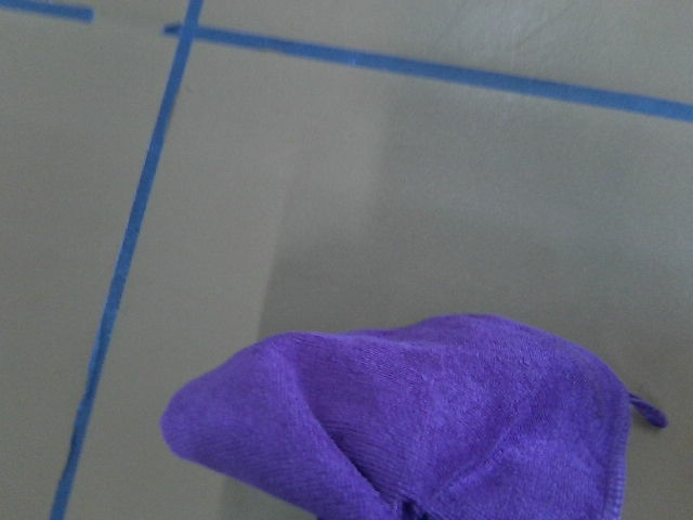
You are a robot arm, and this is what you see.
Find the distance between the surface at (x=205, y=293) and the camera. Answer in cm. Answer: 31.2 cm
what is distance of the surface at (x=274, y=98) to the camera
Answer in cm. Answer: 31.6 cm
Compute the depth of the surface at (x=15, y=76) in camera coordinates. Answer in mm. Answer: 348 mm
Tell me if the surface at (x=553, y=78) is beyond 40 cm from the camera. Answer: no
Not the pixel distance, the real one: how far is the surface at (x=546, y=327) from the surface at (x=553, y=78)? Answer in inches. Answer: 5.7 in
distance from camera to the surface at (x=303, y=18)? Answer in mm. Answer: 317 mm
